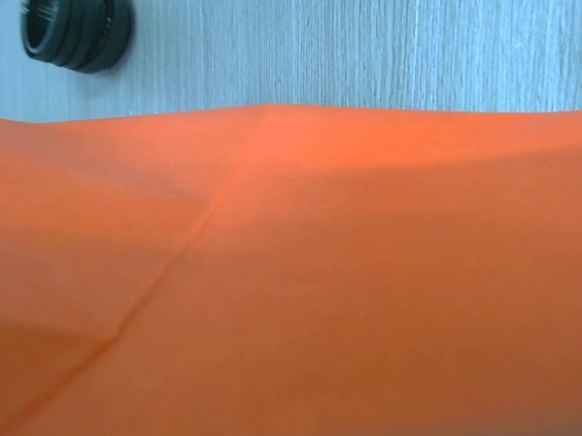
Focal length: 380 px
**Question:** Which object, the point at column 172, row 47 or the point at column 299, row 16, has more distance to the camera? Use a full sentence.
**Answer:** Depth comparison of the point at column 172, row 47 and the point at column 299, row 16: the farther is the point at column 172, row 47.

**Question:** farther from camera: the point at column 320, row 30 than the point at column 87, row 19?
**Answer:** No

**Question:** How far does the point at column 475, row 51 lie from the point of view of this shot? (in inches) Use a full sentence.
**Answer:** The point at column 475, row 51 appears at a camera distance of 8.6 in.

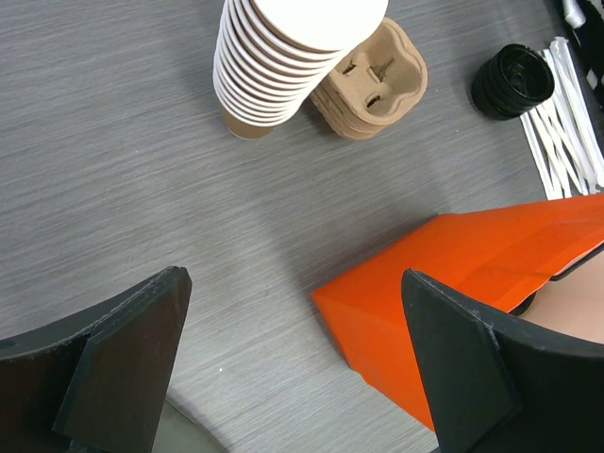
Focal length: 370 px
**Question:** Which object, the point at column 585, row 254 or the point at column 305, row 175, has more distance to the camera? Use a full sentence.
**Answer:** Depth comparison of the point at column 585, row 254 and the point at column 305, row 175: the farther is the point at column 305, row 175.

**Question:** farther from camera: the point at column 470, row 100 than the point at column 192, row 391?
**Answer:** Yes

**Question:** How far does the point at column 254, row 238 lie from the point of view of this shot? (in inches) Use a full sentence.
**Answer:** The point at column 254, row 238 appears at a camera distance of 17.1 in.

